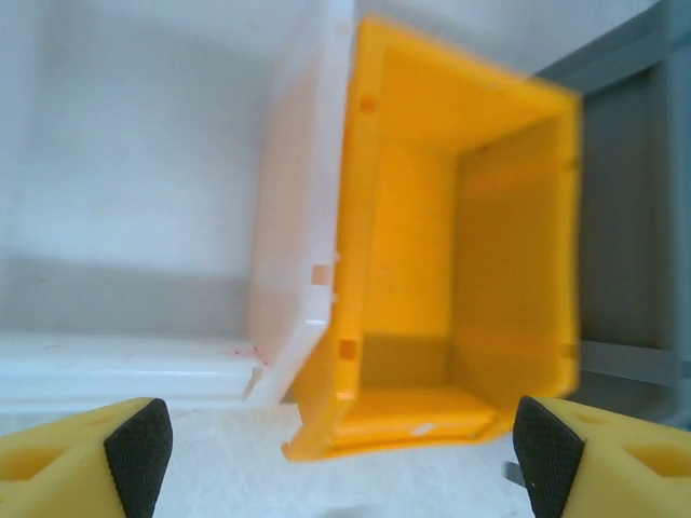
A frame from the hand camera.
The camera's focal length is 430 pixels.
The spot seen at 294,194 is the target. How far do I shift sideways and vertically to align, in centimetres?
left: 1.8 and up: 2.4
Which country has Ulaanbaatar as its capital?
Mongolia
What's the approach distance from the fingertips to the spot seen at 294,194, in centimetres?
8.7
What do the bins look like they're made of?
Hard, molded plastic
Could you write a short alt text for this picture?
A slightly blurry view from above of open bins side by side, with gripper fingers at the bottom corners.
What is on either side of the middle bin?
A white bin is to its left and a gray bin is to its right.
